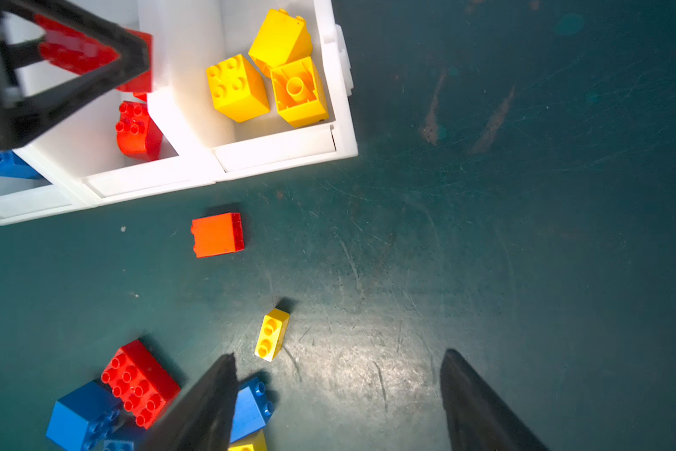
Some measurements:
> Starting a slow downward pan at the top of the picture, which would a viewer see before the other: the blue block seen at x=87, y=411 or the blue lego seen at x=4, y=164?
the blue lego
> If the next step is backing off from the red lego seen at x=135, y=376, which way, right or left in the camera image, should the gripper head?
right
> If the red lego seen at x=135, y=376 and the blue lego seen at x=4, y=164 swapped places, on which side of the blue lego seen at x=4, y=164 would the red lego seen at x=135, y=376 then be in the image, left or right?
left
